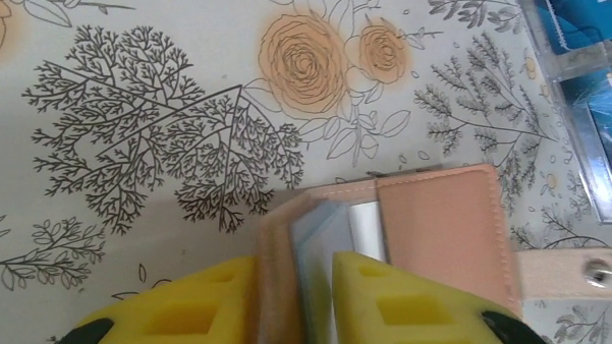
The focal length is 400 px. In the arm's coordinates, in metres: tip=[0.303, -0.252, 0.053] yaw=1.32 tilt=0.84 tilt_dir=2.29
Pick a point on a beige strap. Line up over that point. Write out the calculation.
Beige strap: pixel (552, 274)
Where the gripper would land: (297, 272)
Offset right in the picture: about 0.139 m
Offset up in the picture: about -0.013 m
Picture right, in the arm's axes = (cos(yaw), sin(yaw)) = (cos(1.32), sin(1.32)) = (0.248, 0.969)
Picture up, in the arm's axes = (-sin(yaw), cos(yaw)) = (-0.969, 0.248)
Move = offset right * picture right + offset up * picture up = 0.139 * (0.248, 0.969) + (-0.013) * (-0.969, 0.248) = (0.047, 0.131) m
New position = tip + move = (0.303, -0.252) + (0.047, 0.131) = (0.350, -0.121) m
Distance to move = sqrt(0.047^2 + 0.131^2) = 0.139 m
Lined up before moving (within 0.02 m)? 0.139 >= 0.02, so no
